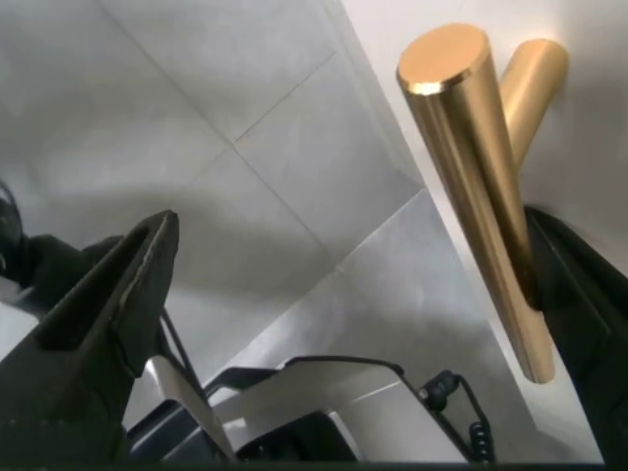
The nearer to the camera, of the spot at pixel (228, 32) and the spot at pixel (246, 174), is the spot at pixel (228, 32).
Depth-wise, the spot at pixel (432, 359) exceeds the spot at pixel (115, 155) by 5.8 in.
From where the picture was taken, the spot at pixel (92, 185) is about 22.2 in away.
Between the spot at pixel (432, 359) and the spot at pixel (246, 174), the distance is 16.4 in.
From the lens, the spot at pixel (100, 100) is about 19.7 in away.
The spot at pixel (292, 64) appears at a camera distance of 22.3 in.
